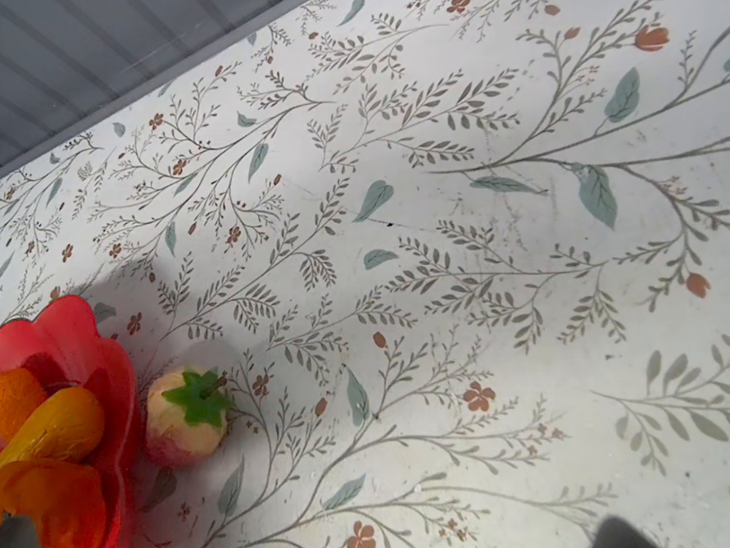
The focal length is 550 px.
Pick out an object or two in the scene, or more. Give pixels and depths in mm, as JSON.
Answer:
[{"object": "gourd", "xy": [60, 427], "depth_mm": 369}, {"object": "strawberry", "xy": [187, 422], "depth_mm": 312}]

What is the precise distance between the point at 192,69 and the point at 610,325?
42.4 centimetres

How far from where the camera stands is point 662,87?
0.294 m

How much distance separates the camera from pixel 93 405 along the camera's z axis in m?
0.387

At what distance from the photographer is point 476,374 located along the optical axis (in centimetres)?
29.1

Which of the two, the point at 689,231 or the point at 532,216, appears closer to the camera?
the point at 689,231

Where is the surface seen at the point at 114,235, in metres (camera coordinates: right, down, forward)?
(-0.229, -0.033, 0.481)

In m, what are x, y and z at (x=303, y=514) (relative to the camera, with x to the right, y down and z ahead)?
(-0.036, 0.122, 0.309)

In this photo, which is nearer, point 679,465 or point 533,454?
point 679,465

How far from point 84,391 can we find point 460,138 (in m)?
0.311

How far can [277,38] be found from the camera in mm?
461

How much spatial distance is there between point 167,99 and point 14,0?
0.167m

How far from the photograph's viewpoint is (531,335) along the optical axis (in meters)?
0.284

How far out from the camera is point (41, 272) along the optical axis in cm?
51.6

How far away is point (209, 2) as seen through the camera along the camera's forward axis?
0.508 m

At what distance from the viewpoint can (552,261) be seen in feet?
0.956

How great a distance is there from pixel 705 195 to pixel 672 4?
0.109 meters

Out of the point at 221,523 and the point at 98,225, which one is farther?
the point at 98,225
